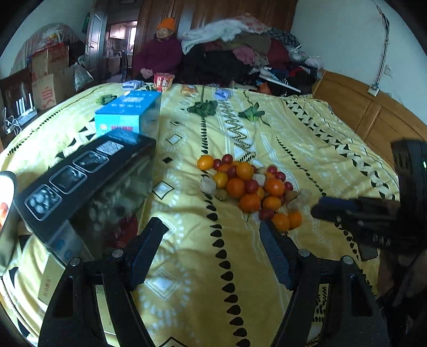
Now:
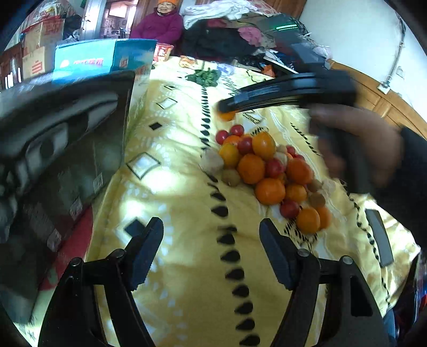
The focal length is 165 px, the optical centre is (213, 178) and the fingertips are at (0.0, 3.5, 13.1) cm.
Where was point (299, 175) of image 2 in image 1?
[276, 190]
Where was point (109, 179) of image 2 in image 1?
[143, 200]
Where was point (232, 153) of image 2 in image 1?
[222, 177]
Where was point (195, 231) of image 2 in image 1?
[196, 229]
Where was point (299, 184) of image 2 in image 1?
[275, 196]
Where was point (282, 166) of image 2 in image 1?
[259, 185]
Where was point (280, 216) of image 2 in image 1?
[258, 220]
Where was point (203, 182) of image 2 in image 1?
[201, 199]
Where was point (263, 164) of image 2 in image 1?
[243, 184]
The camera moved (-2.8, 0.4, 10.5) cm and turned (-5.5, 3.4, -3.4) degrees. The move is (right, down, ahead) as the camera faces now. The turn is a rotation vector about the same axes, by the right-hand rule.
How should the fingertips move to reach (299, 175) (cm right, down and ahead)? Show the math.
Same point in image 1: (276, 190)
Lens distortion: too large to triangulate
Estimated depth ≈ 22.7 cm
Right of the camera ≈ 13.2 cm
Down from the camera ≈ -0.4 cm
Offset = (right, down, depth) - fingertips = (13.2, -0.4, 22.7) - (0.0, 3.5, 13.1) = (13.2, -3.9, 9.6) cm
If I closed now, would that point be between the fingertips? no
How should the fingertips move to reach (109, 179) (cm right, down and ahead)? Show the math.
Same point in image 1: (143, 200)
Lens distortion: too large to triangulate
Estimated depth ≈ 12.7 cm
Right of the camera ≈ -9.4 cm
Down from the camera ≈ 0.1 cm
Offset = (right, down, depth) - fingertips = (-9.4, 0.1, 12.7) - (0.0, 3.5, 13.1) = (-9.4, -3.4, -0.4) cm
If I closed now, would that point be between the fingertips? no
